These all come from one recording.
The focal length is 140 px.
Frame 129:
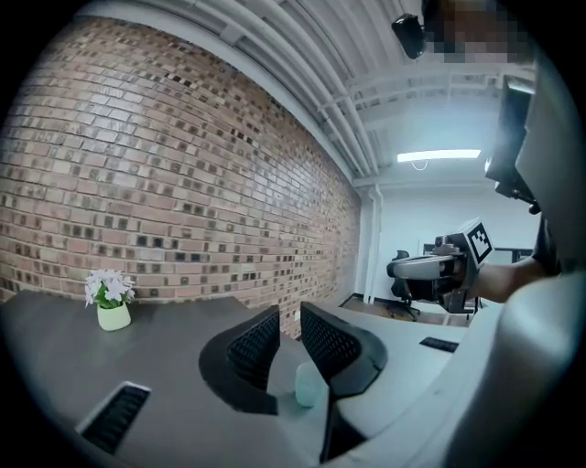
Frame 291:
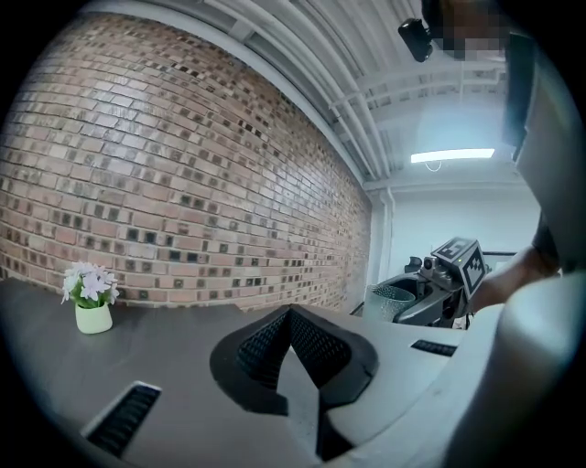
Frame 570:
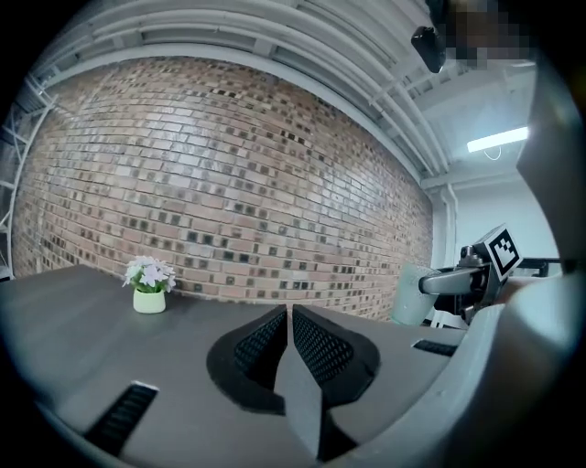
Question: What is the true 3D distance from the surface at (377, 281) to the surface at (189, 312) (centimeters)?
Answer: 138.2 cm

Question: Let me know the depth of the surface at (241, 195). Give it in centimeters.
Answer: 65.9 cm

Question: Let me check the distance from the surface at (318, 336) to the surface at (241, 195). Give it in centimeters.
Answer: 69.7 cm

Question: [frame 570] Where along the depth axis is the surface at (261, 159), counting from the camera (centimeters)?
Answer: 70.0 cm

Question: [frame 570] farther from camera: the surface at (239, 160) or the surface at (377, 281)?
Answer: the surface at (377, 281)

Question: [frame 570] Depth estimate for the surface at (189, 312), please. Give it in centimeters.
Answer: 43.0 cm

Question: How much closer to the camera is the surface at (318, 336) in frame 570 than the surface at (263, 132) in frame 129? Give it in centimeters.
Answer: 81.8 cm

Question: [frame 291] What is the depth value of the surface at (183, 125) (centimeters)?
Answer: 44.3 cm

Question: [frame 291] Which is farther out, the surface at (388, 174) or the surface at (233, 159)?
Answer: the surface at (388, 174)

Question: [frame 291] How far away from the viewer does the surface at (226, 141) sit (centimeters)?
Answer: 61.2 cm

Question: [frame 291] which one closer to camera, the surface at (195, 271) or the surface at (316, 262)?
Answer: the surface at (195, 271)

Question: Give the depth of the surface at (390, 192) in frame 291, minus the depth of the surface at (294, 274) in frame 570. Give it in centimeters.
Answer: 136.7 cm

